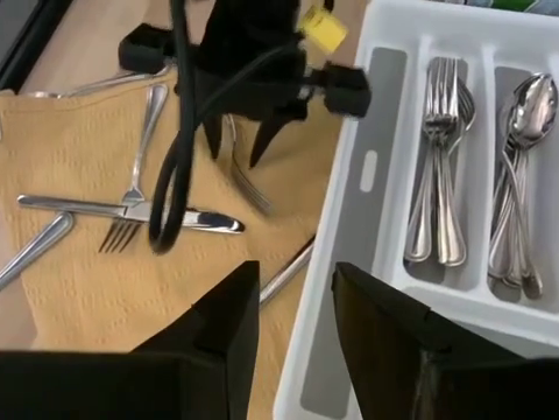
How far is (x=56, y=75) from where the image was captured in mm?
402

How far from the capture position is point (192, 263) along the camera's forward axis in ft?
1.07

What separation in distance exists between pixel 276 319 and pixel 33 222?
248 millimetres

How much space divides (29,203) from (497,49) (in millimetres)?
477

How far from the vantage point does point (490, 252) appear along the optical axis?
0.31 metres

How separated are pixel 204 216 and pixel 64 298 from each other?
0.14m

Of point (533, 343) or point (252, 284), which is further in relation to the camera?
point (533, 343)

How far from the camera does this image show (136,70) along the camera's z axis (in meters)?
0.27

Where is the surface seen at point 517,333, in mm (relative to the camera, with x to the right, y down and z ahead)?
(179, 93, 296)

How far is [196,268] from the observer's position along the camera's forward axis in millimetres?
324

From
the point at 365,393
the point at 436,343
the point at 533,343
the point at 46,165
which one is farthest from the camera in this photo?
the point at 46,165

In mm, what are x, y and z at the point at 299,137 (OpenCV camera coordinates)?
(19, -70, 366)

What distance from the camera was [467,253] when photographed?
0.991 feet

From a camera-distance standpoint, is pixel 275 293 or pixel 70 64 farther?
pixel 70 64

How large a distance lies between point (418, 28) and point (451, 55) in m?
0.04

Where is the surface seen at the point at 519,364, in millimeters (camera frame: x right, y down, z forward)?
(25, 16, 41)

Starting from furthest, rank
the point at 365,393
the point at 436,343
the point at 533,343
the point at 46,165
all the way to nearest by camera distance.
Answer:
the point at 46,165 > the point at 533,343 > the point at 365,393 > the point at 436,343

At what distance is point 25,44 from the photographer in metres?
0.40

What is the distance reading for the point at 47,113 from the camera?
37.2cm

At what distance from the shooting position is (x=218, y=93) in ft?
0.70

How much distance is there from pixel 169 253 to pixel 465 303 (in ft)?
0.78

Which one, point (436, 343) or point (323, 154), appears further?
point (323, 154)

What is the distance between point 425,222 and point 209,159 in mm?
198
